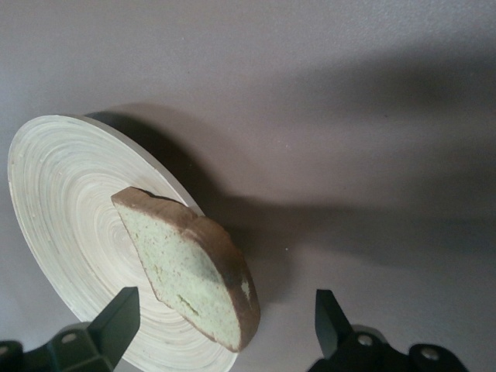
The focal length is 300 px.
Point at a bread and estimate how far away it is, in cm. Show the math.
Pixel: (190, 267)
Endpoints: (163, 197), (234, 351)
Span in the image = sqrt((234 - 163)^2 + (351 - 197)^2) = 170 px
Physical span: about 12.2 cm
Depth = focal length * physical span / span in the image = 300 * 12.2 / 170 = 21.5 cm
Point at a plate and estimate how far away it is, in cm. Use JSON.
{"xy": [63, 194], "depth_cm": 32.1}
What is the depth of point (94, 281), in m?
0.37
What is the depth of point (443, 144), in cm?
15.7
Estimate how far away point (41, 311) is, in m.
0.59
